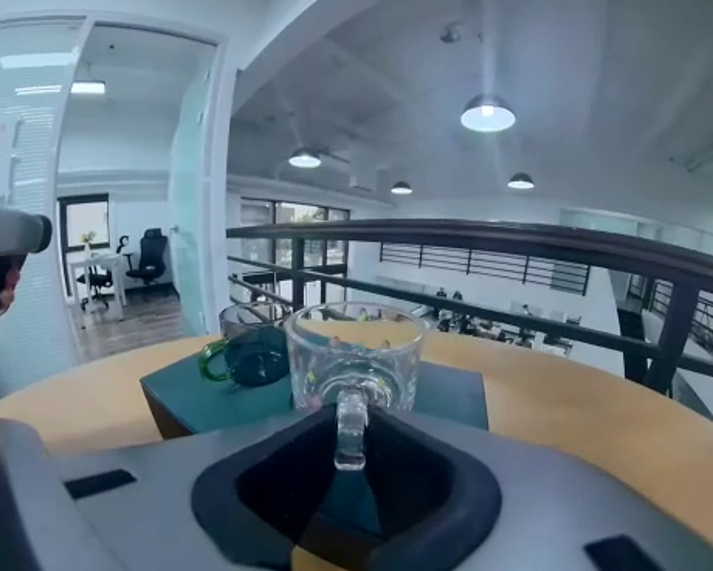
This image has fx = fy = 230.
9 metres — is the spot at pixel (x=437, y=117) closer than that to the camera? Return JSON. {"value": true}
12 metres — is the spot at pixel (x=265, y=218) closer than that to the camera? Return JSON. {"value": true}
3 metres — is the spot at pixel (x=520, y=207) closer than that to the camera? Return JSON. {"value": false}
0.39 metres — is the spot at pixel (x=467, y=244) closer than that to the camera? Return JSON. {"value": false}
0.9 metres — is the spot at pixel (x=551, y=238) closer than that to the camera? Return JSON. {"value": true}
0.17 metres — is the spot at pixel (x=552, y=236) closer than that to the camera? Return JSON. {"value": false}
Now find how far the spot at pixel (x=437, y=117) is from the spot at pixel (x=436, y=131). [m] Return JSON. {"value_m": 0.44}
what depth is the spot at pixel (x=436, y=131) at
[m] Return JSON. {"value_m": 4.05}
